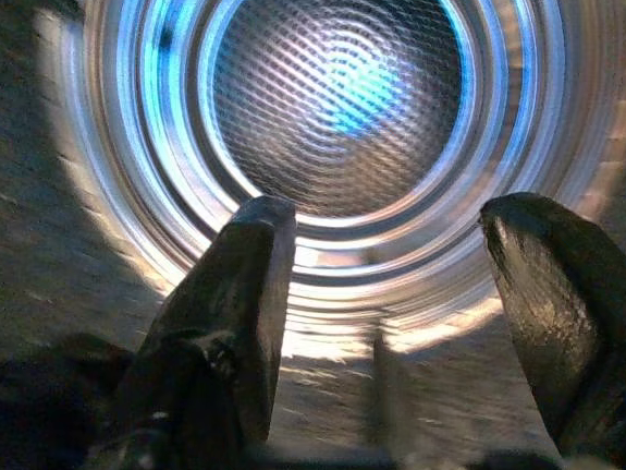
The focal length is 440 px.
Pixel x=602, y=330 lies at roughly 5.7 cm from the camera.
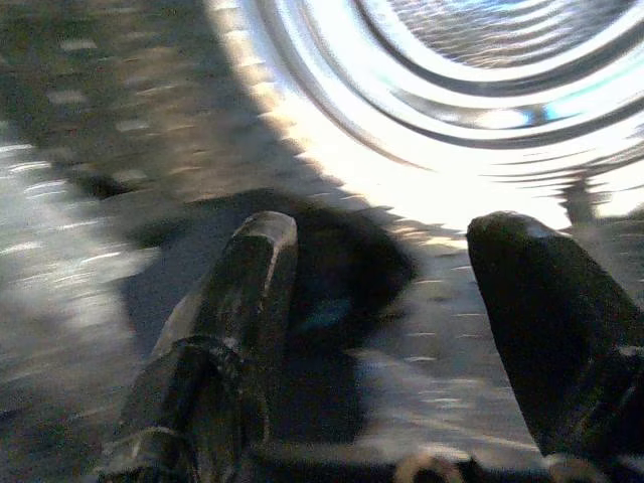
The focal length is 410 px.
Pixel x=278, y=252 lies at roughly 7.4 cm from the camera.
